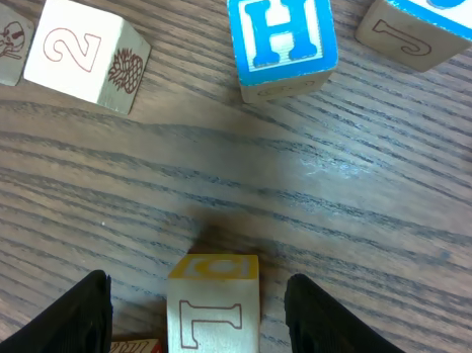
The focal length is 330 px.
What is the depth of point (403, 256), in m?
0.123
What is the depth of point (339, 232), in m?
0.126
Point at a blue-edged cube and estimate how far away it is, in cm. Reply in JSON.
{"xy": [280, 17], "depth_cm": 9.9}
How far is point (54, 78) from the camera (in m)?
0.112
